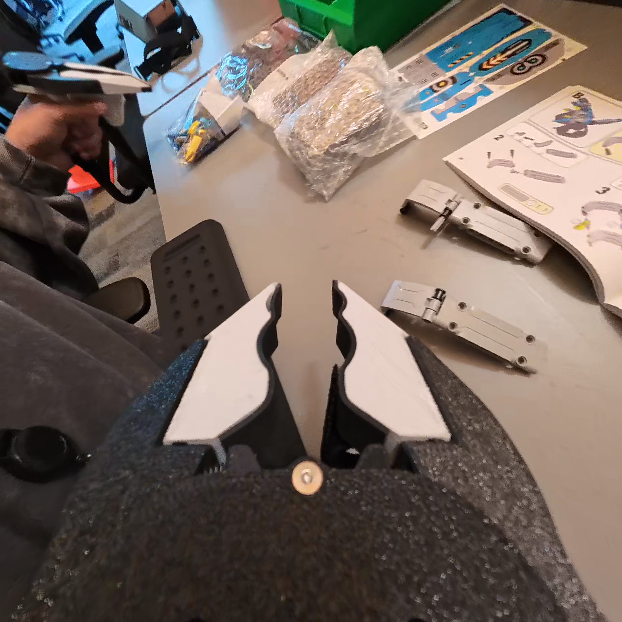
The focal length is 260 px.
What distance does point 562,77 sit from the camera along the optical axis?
24.9 cm

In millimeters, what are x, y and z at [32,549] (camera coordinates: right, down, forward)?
(-145, 124, 136)

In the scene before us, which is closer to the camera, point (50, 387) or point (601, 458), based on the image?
point (601, 458)

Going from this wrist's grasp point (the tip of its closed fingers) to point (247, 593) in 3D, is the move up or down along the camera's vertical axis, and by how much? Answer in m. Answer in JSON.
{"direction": "down", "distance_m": 0.057}

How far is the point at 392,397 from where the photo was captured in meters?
0.072

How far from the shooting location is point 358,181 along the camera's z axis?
0.284 m

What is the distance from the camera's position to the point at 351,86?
0.266m

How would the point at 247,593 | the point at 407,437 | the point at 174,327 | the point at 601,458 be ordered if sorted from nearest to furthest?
the point at 247,593
the point at 407,437
the point at 601,458
the point at 174,327

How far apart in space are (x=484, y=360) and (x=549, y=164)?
0.174 metres

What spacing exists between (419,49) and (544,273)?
0.328m

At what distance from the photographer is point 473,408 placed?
6.9 cm

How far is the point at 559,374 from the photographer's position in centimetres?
17.2

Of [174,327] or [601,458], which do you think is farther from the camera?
[174,327]

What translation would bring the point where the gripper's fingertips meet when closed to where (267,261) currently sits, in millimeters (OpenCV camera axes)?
(-47, -39, 133)

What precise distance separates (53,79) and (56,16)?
5750mm

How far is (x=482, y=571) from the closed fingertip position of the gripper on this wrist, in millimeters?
128

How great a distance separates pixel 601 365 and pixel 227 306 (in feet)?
0.935

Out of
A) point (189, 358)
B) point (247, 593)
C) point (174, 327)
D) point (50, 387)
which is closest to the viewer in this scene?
point (247, 593)

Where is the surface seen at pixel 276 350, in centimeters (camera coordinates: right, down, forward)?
(-3.2, 3.6, 24.4)

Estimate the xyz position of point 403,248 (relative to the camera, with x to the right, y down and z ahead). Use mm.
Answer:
(85, -58, 241)

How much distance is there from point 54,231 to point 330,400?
1.358 feet

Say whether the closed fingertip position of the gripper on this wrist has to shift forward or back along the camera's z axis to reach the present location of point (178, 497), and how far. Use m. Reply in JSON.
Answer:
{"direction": "back", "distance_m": 0.104}

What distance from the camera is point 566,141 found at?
0.220 metres

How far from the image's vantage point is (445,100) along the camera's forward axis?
0.285m

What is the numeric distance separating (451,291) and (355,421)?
182 mm

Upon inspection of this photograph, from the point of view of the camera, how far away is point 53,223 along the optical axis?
0.343m

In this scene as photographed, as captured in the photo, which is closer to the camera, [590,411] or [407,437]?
[407,437]
